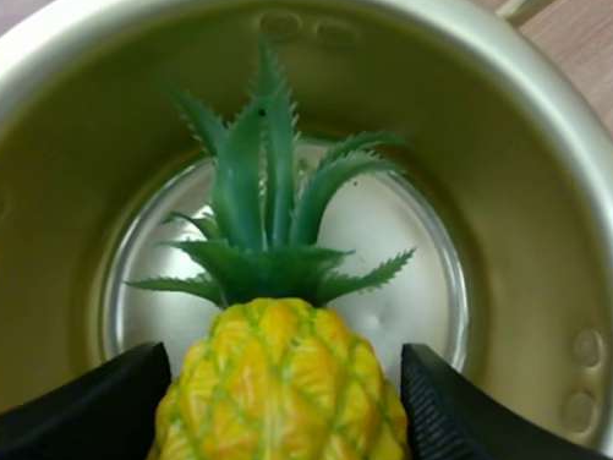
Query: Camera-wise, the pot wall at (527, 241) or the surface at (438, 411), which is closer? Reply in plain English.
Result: In the comparison between the pot wall at (527, 241) and the surface at (438, 411), the closer to the camera is the surface at (438, 411).
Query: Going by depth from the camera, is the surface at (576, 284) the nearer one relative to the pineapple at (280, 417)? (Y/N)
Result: N
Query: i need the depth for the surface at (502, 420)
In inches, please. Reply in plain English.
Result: The estimated depth of the surface at (502, 420) from the camera is 2.9in.
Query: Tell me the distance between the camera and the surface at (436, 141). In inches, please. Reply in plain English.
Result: From where the picture was taken, the surface at (436, 141) is about 5.6in away.
